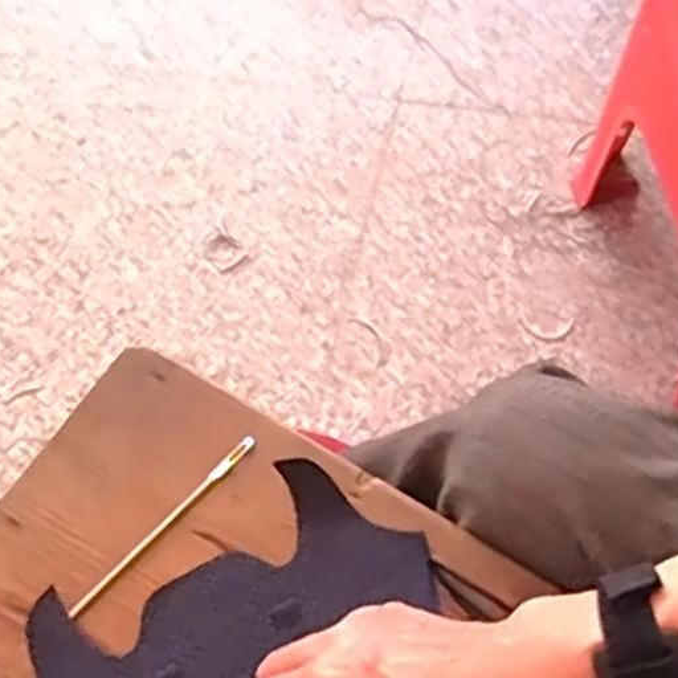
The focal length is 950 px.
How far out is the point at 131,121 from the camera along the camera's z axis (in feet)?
3.857

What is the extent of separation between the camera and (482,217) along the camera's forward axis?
1047 millimetres

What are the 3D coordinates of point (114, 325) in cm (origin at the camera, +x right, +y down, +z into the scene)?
(-23.9, -1.5, 105.0)

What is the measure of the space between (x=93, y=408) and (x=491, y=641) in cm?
26.8

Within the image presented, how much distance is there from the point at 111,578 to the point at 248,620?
0.076 metres

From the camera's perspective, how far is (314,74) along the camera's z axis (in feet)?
3.854

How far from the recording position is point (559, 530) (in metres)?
0.443

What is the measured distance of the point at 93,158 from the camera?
1.160 m

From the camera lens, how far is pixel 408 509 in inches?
19.49

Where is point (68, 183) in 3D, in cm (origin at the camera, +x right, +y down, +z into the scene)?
(-31.4, -18.2, 114.6)

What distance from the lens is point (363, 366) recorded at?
38.90 inches

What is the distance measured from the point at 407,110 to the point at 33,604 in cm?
78.9

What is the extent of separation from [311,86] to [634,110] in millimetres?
466

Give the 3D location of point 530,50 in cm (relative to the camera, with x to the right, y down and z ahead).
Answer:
(23.8, -35.5, 115.5)

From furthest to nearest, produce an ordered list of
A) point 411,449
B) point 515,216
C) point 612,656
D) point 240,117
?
1. point 240,117
2. point 515,216
3. point 411,449
4. point 612,656

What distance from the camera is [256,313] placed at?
1036 mm

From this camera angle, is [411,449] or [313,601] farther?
[411,449]

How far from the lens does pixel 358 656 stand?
0.390 m

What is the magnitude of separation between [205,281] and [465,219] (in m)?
0.295

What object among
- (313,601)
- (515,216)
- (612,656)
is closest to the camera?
(612,656)

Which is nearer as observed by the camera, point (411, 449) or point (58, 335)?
point (411, 449)

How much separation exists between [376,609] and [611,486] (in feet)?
0.404
